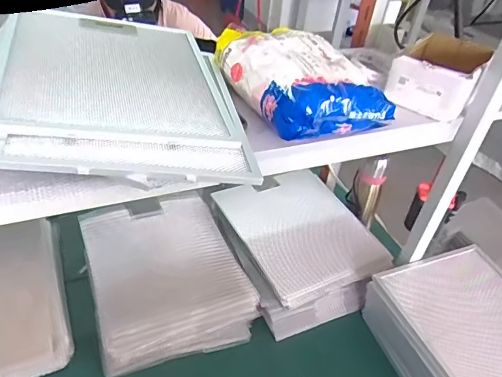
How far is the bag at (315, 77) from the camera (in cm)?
66.6
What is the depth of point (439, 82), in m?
0.717
